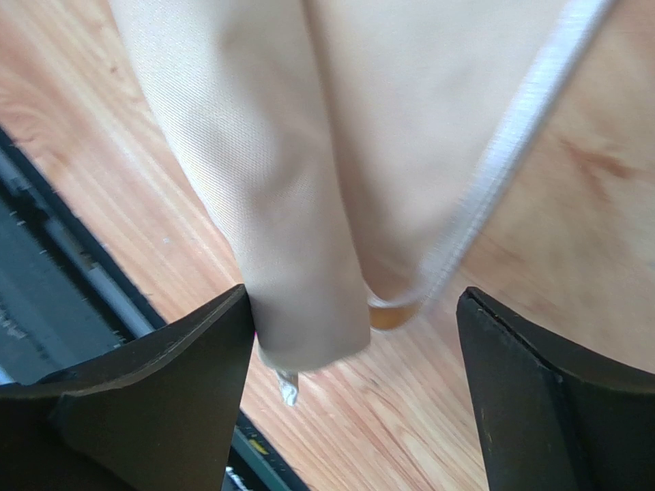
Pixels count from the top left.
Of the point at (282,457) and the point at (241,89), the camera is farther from the point at (282,457).
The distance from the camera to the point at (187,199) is 8.1 inches.
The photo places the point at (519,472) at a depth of 3.5 inches.
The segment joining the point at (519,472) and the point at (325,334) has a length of 3.0 inches.
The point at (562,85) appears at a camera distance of 5.1 inches.
